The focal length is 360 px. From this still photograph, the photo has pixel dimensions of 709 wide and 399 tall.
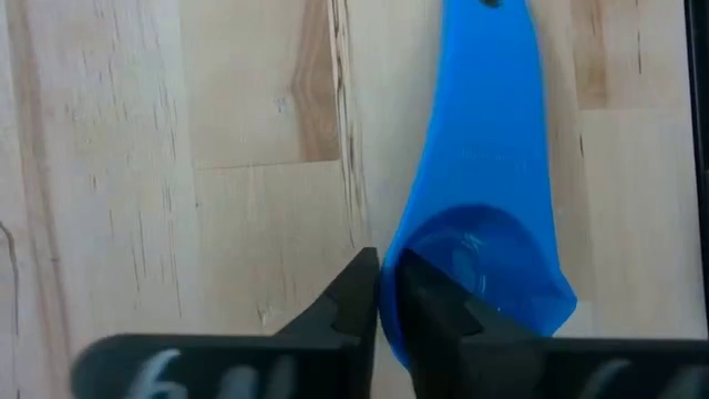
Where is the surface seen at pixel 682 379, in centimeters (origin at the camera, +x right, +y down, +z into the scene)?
(3.3, 1.8, 3.7)

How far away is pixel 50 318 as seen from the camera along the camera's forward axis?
0.099 metres

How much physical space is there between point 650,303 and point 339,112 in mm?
136

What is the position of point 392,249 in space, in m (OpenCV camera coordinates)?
(0.009, 0.012, 0.094)

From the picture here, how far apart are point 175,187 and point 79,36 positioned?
0.050 meters

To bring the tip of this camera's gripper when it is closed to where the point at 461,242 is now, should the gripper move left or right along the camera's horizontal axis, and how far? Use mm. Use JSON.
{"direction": "right", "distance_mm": 20}

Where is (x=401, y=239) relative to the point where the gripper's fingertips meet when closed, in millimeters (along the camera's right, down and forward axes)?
(2, -9, -15)

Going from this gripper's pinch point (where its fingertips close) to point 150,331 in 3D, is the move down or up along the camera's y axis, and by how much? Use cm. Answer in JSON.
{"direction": "down", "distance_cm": 1.9}

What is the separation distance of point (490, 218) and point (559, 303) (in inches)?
1.22

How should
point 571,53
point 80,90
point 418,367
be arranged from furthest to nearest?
point 571,53 > point 80,90 > point 418,367

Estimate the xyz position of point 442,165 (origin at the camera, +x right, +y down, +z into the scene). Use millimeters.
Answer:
(23, -10, 98)

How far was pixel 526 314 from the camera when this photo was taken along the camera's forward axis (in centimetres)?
10.1

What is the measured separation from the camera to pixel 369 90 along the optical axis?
117mm

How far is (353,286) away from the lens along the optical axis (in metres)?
0.077

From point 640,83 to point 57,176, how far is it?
20.0cm

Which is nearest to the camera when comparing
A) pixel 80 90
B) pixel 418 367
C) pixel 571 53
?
pixel 418 367

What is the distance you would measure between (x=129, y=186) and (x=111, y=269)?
0.080ft

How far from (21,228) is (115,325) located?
37 mm

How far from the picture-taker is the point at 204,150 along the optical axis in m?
0.107

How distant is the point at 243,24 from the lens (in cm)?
10.9

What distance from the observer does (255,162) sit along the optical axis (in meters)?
0.110

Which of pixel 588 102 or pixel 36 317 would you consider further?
pixel 588 102

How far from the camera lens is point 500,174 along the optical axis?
0.331 feet

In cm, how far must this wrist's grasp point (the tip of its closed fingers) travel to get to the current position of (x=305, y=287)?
2.8

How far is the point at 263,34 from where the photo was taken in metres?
0.110

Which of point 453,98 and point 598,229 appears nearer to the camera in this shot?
point 453,98
